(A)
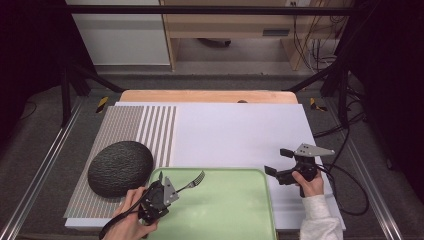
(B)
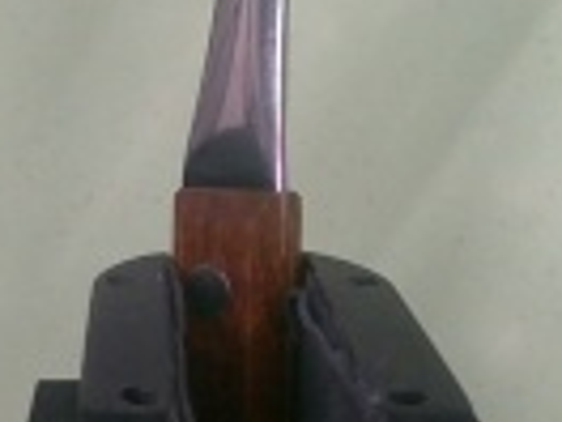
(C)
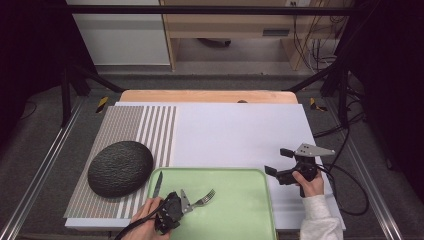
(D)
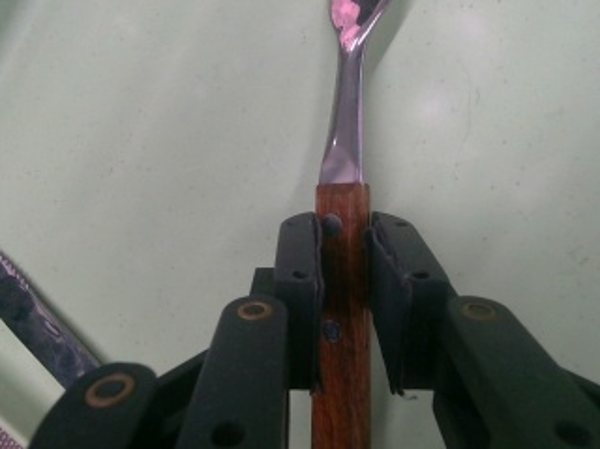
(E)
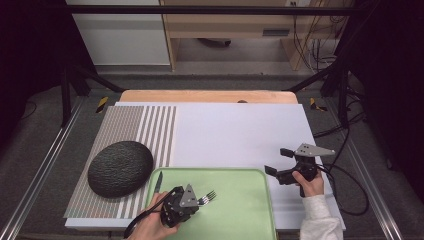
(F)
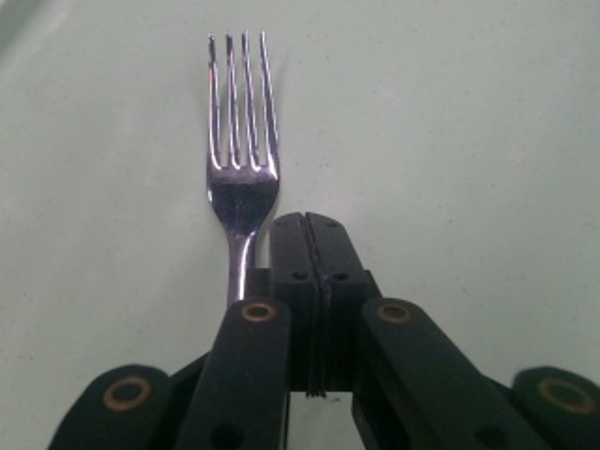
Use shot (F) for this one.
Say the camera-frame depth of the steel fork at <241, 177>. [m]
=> 0.136 m
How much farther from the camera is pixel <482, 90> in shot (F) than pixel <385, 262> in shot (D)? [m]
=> 0.067 m
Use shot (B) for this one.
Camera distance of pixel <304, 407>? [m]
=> 0.091 m
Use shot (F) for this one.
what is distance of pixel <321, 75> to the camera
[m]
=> 0.149 m
